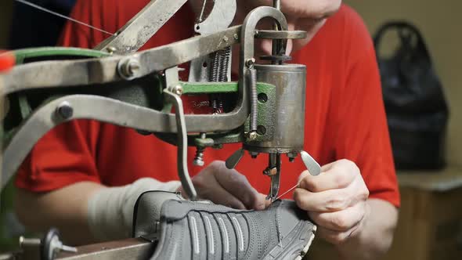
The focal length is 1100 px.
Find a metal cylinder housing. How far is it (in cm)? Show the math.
Location: (283, 109)
Opposite edges: (279, 153), (287, 64)
Apparent span = sqrt((287 - 279)^2 + (153 - 64)^2) = 89 px
Physical span ≈ 10.4 cm
Distance = focal length * physical span / apparent span = 1100 * 10.4 / 89 = 128.5 cm
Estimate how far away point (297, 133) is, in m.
1.300
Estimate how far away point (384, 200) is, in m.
1.710
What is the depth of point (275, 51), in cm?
129.7
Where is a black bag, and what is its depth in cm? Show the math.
Location: (413, 100)
Opposite edges: (398, 22), (425, 167)
Apparent span = sqrt((425 - 398)^2 + (167 - 22)^2) = 147 px
Physical span ≈ 36.3 cm
Distance = focal length * physical span / apparent span = 1100 * 36.3 / 147 = 271.6 cm
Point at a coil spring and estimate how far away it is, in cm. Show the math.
Location: (219, 75)
Opposite edges: (214, 113), (223, 48)
Apparent span = sqrt((223 - 214)^2 + (113 - 48)^2) = 66 px
Physical span ≈ 7.6 cm
Distance = focal length * physical span / apparent span = 1100 * 7.6 / 66 = 126.7 cm
